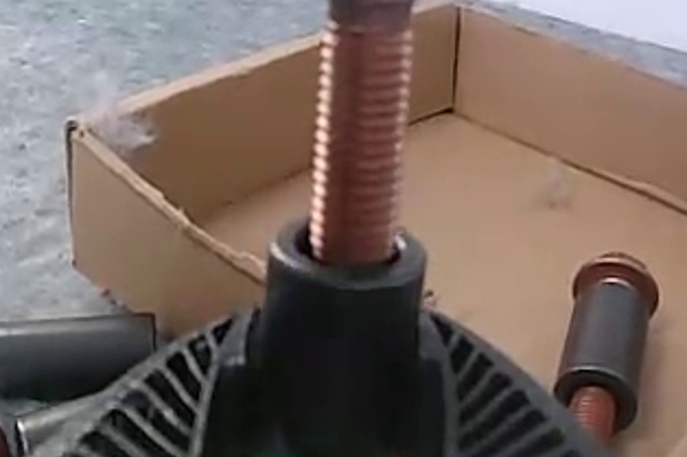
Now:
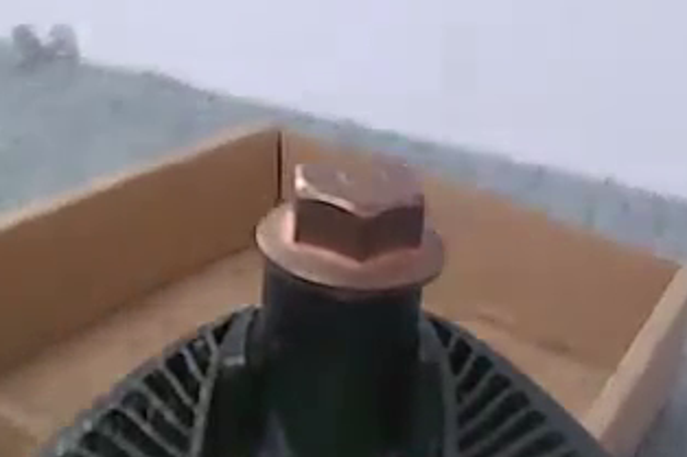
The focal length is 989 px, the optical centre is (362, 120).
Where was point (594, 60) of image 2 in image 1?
out of view
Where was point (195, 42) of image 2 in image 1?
out of view
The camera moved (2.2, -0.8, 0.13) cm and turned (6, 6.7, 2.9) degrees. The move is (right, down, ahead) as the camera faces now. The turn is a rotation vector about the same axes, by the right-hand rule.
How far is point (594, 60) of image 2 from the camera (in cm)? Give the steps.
Same point in image 1: out of view, so can't triangulate
Depth ≈ 44.7 cm
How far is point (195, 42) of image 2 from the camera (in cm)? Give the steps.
Same point in image 1: out of view, so can't triangulate
Depth ≈ 52.4 cm
